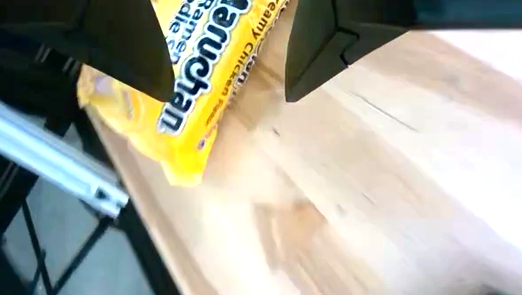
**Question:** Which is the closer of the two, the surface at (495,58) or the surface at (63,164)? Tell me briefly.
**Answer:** The surface at (495,58) is nearer.

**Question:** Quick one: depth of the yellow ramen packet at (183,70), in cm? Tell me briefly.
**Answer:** I'd say 13.8 cm.

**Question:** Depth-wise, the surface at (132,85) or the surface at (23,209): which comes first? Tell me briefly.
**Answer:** The closer one is the surface at (132,85).

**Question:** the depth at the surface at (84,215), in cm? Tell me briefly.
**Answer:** 22.7 cm from the camera.

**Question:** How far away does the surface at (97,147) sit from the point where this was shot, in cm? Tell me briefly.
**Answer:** Looks like 23.0 cm.

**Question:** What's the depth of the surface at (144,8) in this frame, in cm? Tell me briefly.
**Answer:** Roughly 8.4 cm from the viewpoint.

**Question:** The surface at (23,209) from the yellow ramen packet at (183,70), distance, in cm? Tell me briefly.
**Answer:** About 26.5 cm apart.

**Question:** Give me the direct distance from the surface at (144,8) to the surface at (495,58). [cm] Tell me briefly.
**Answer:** I'd say 12.8 cm.

